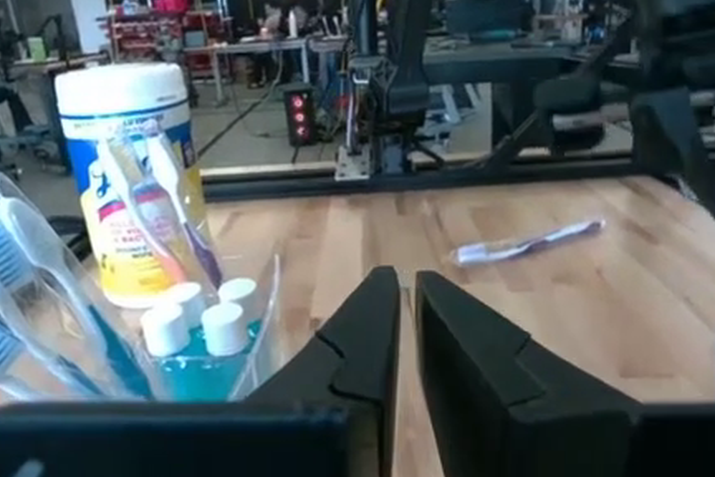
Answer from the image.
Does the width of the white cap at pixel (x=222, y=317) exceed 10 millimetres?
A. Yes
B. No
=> A. Yes
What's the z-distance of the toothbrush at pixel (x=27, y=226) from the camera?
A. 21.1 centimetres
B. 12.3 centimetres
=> A. 21.1 centimetres
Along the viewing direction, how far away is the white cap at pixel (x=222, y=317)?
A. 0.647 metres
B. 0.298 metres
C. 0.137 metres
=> B. 0.298 metres
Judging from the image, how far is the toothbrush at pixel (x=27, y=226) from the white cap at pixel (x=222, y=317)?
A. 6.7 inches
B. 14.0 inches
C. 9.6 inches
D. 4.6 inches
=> D. 4.6 inches
